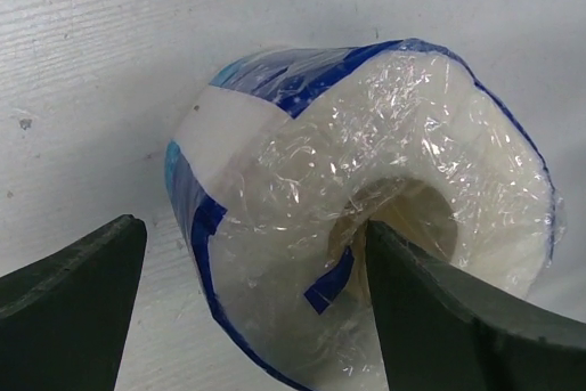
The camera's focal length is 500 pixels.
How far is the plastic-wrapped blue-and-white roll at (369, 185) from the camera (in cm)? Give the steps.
Physical size ≈ 9.4 cm
Opposite edges: (213, 314), (486, 90)
Size in the image = √((486 − 213)² + (314 − 90)²) = 353 px
Distance = focal length × physical size / size in the image = 500 × 9.4 / 353 = 13.3 cm
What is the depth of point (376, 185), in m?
0.129
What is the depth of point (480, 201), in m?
0.140
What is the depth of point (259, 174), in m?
0.121
